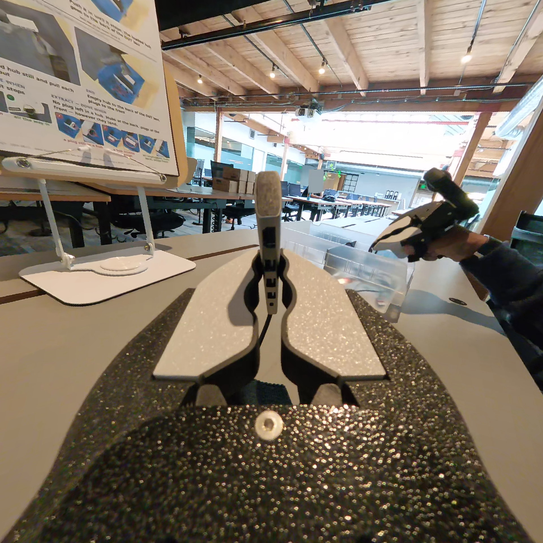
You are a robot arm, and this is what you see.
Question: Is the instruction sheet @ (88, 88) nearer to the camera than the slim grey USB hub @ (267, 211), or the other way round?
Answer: slim grey USB hub

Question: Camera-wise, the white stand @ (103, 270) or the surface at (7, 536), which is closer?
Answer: surface at (7, 536)

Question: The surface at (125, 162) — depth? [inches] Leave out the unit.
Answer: 15.9

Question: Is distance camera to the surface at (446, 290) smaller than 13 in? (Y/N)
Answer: N.

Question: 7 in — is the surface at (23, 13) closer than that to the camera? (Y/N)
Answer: N.

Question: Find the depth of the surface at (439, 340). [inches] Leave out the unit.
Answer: 14.2

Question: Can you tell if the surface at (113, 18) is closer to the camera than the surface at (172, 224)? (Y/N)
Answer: Y.

